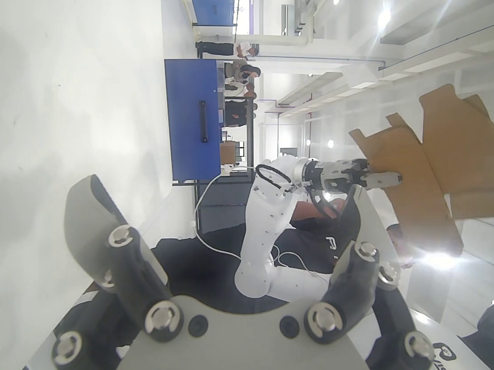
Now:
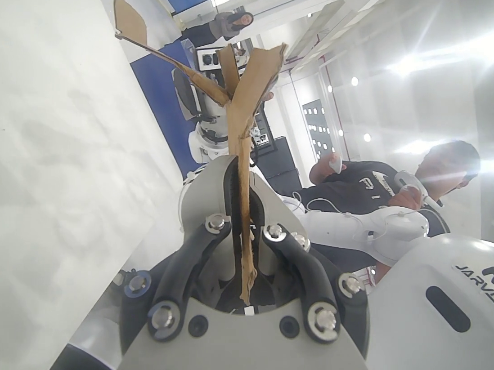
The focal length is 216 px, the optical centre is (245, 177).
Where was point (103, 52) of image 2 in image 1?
[149, 42]
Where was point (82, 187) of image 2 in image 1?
[101, 168]
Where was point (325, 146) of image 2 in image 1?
hidden
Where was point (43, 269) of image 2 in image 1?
[49, 249]
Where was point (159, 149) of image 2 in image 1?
[163, 149]
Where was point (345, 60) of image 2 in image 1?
[328, 123]
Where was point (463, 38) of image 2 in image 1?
hidden
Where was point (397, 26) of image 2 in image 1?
[378, 111]
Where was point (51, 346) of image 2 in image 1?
[35, 341]
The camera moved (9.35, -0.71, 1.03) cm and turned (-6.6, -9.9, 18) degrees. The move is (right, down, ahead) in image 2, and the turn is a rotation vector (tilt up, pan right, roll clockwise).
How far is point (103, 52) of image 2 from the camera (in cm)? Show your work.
Match in image 1: (149, 42)
Lens distortion: too large to triangulate
Depth by eye ≈ 48.3 cm
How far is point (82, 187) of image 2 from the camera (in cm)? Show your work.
Match in image 1: (101, 168)
Lens distortion: too large to triangulate
Depth by eye ≈ 30.6 cm
